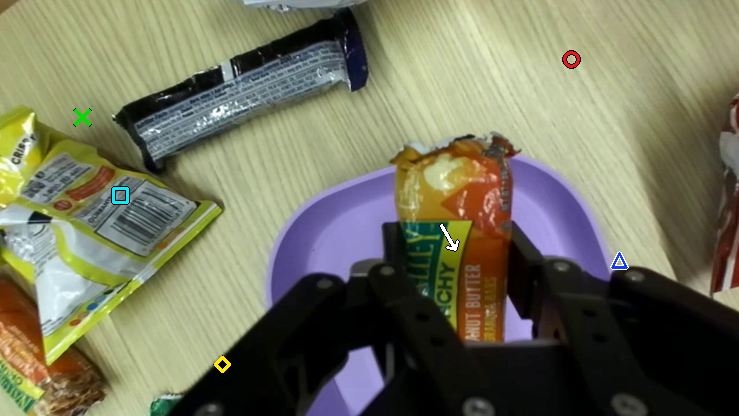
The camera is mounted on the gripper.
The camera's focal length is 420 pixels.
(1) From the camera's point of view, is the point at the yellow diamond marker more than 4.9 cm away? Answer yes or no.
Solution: Yes.
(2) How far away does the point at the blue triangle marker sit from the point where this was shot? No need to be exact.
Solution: The point at the blue triangle marker sits about 24 cm away.
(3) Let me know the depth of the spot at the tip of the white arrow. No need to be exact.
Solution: Looks like 15 cm.
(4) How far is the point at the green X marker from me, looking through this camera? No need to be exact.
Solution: That's 28 cm.
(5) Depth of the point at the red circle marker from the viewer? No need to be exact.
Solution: The depth is 24 cm.
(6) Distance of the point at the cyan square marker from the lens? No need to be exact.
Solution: The point at the cyan square marker sits about 24 cm away.
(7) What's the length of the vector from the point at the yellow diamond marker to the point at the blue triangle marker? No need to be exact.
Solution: 23 cm
